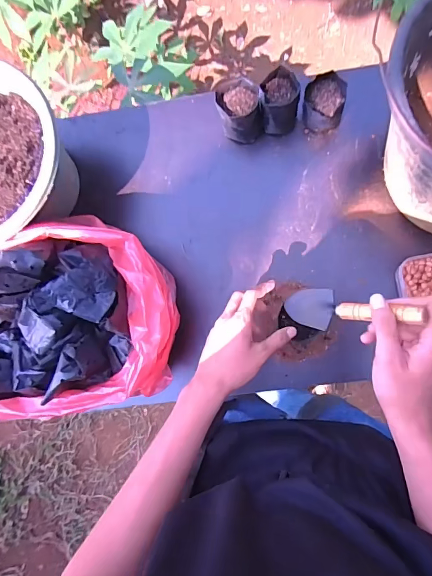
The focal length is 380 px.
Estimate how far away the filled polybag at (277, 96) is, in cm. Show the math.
Edges: (279, 66), (285, 135)
Actual span ≈ 10.7 cm
Span in pixels = √((285 − 279)² + (135 − 66)²) = 69 px
Depth = focal length × actual span ÷ span in pixels = 380 × 10.7 ÷ 69 = 58.9 cm
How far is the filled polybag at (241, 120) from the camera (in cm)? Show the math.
Edges: (238, 77), (238, 144)
Actual span ≈ 10.2 cm
Span in pixels = 144 − 77 = 67 px
Depth = focal length × actual span ÷ span in pixels = 380 × 10.2 ÷ 67 = 57.9 cm
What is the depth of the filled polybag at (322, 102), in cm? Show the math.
Edges: (328, 72), (319, 133)
Actual span ≈ 9.6 cm
Span in pixels = √((328 − 319)² + (133 − 72)²) = 62 px
Depth = focal length × actual span ÷ span in pixels = 380 × 9.6 ÷ 62 = 58.8 cm
